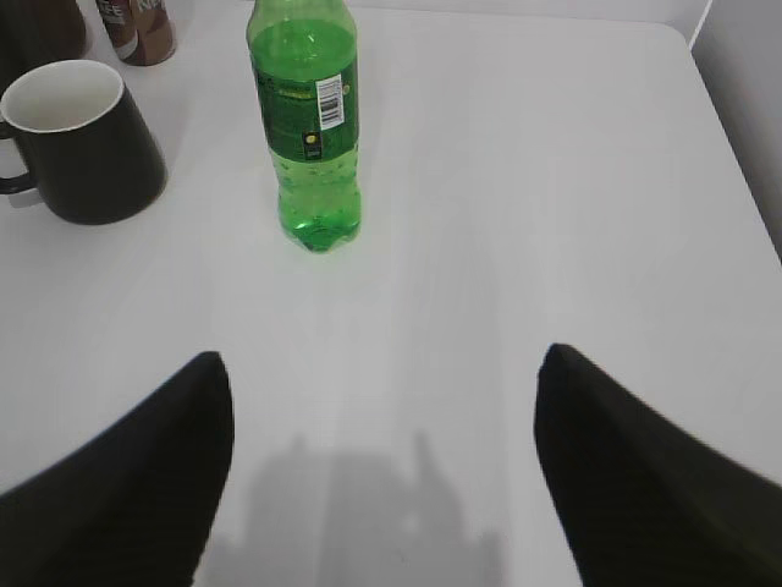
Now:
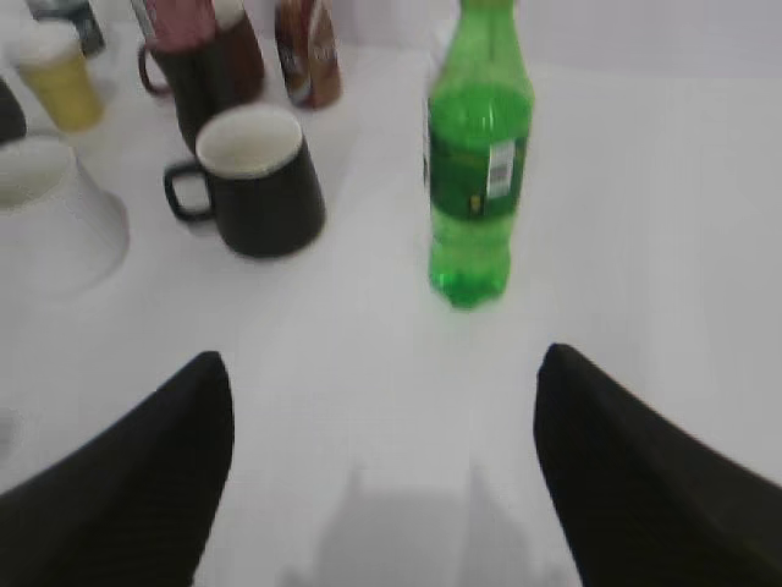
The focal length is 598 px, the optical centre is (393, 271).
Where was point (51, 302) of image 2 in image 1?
out of view
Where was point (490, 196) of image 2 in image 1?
[325, 134]
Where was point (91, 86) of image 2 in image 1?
out of view
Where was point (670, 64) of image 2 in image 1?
[498, 3]
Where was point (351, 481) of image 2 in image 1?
hidden
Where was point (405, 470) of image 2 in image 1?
[272, 416]
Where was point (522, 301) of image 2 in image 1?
[376, 240]
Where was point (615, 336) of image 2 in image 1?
[463, 263]
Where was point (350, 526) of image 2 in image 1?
hidden
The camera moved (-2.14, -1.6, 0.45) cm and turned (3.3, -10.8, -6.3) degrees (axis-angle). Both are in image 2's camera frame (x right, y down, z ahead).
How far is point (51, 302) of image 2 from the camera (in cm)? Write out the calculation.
Match in image 1: out of view, so can't triangulate
Depth by eye ≈ 45.7 cm
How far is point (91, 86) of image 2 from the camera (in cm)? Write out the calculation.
Match in image 1: out of view, so can't triangulate
Depth by eye ≈ 58.8 cm
